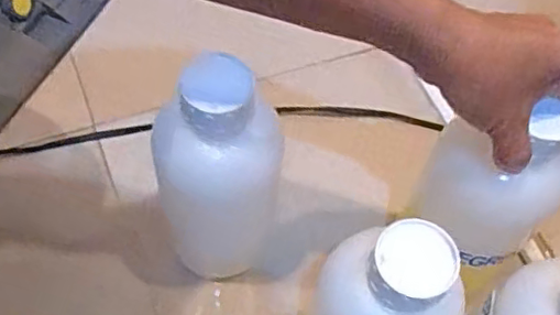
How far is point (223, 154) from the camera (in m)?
0.463
